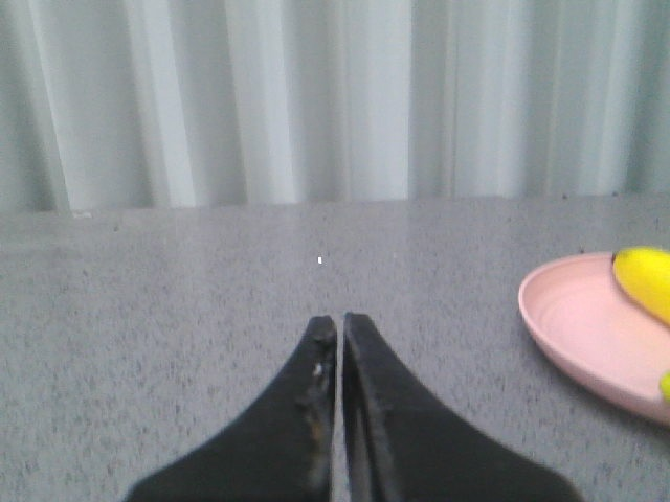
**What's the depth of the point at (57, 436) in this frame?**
Depth: 28.2 centimetres.

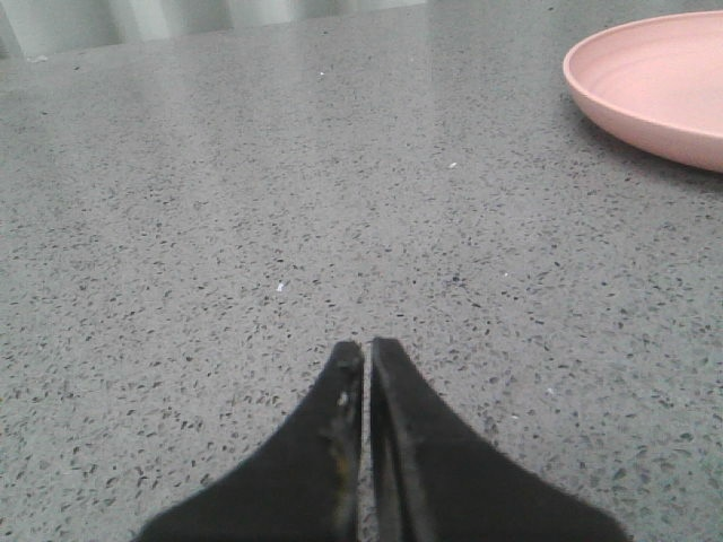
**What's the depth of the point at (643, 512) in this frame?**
Depth: 13.3 centimetres.

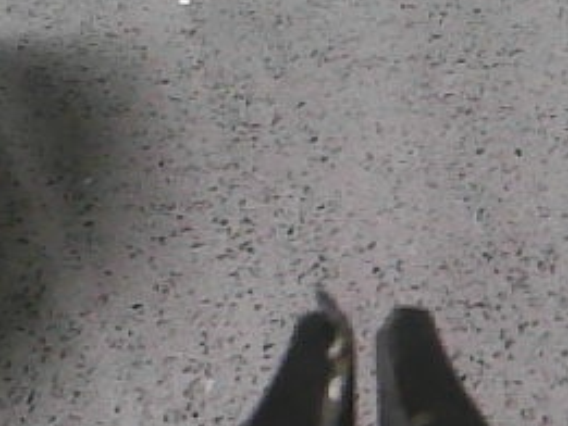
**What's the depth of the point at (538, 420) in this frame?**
Depth: 24.7 centimetres.

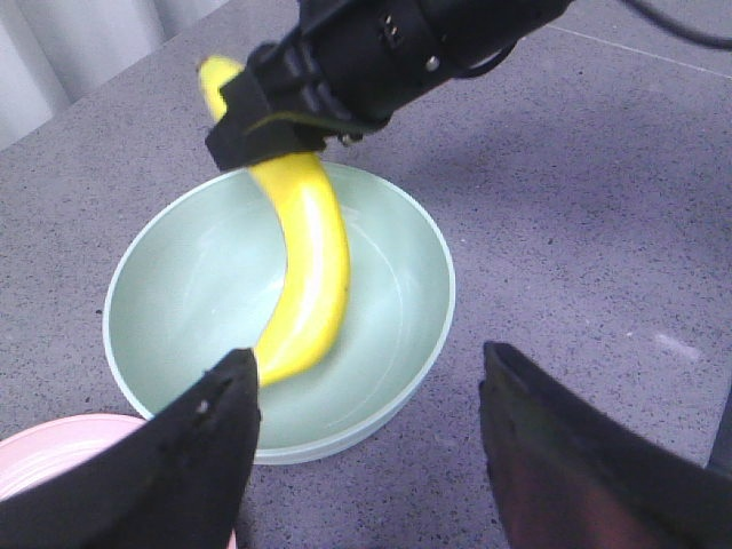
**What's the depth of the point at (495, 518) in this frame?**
Depth: 33.0 centimetres.

